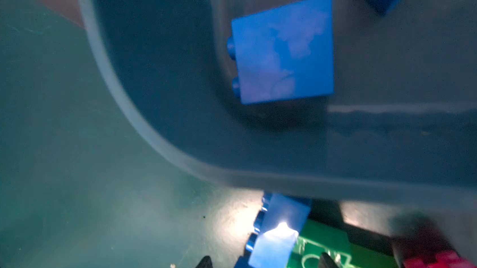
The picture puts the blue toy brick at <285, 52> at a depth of 2.9in.
